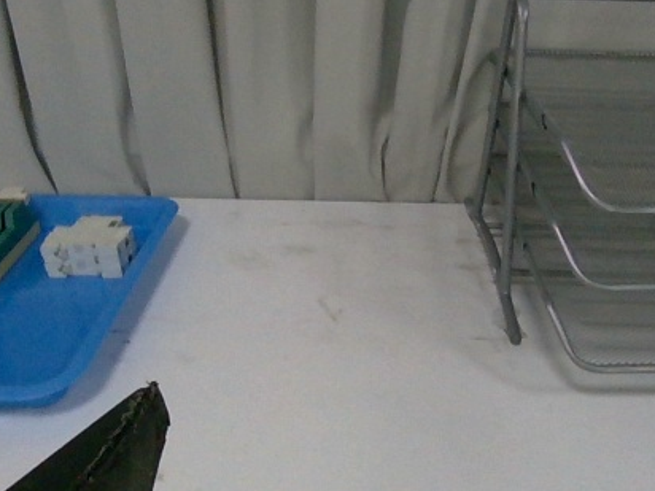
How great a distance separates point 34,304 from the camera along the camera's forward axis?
0.578m

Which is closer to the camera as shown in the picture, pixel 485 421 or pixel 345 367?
pixel 485 421

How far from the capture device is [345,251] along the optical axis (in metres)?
0.663

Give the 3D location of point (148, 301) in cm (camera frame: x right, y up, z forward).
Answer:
(-16.3, -5.1, 58.5)

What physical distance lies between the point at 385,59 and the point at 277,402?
1.244 ft

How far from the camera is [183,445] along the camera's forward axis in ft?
1.415

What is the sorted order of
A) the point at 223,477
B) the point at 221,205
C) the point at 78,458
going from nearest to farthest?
1. the point at 78,458
2. the point at 223,477
3. the point at 221,205

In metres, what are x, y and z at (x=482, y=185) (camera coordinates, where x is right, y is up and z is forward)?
(0.173, 0.067, 0.703)

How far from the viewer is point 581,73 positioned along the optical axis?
0.644 metres

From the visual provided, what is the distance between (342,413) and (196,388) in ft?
0.374

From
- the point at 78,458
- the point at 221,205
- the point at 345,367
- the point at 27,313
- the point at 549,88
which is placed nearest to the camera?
the point at 78,458

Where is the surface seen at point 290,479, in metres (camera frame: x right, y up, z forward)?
(-0.024, -0.150, 0.405)

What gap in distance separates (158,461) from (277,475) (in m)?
0.329

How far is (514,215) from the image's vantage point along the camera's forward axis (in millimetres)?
557

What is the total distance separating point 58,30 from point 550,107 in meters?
0.513

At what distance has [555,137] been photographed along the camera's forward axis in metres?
0.464

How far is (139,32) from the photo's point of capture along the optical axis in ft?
2.099

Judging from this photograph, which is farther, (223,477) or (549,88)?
(549,88)

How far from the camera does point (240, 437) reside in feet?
1.437

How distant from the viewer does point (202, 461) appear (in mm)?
420

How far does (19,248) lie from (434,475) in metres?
0.468

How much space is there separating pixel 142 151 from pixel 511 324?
17.34 inches

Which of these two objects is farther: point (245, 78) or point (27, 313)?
point (245, 78)
